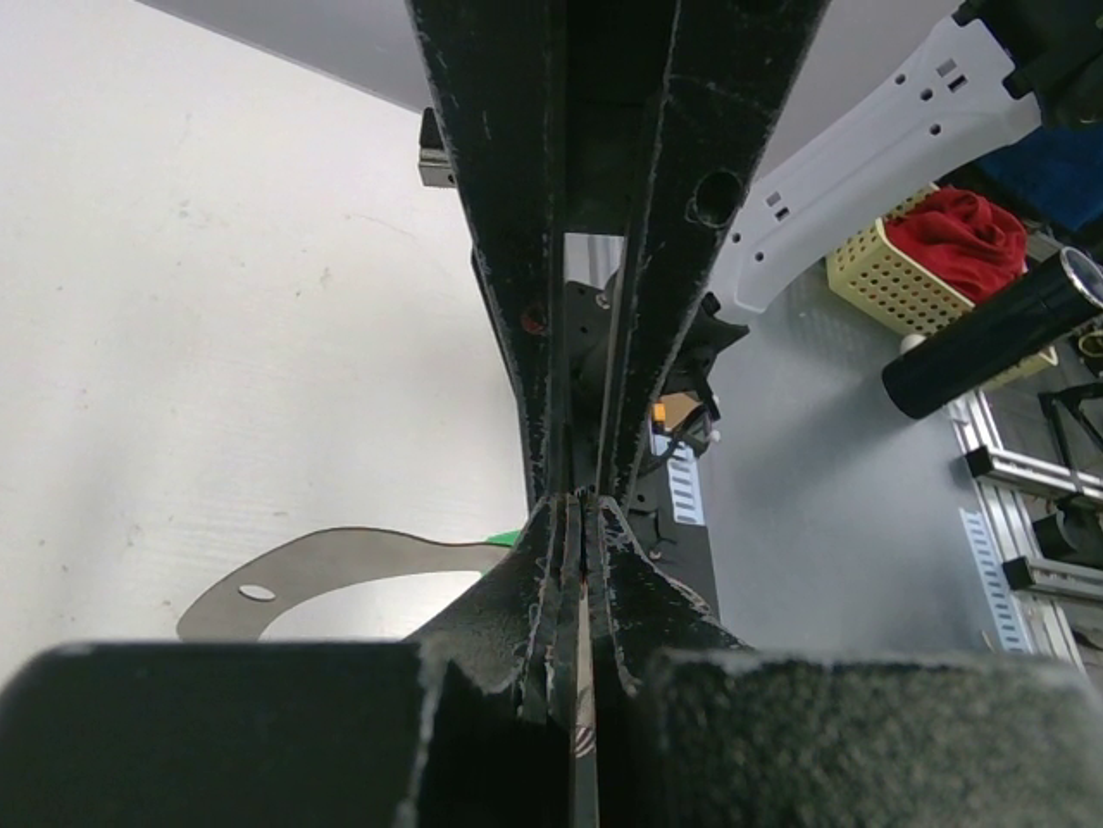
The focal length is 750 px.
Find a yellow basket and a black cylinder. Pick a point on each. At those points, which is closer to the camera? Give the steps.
Yellow basket: pixel (879, 280), depth ≈ 80.9 cm
Black cylinder: pixel (1057, 297), depth ≈ 66.4 cm
Depths: 66.4 < 80.9
Closer: black cylinder
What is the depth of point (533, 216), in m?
0.126
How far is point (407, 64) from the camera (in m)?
0.622
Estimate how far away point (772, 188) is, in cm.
44.3
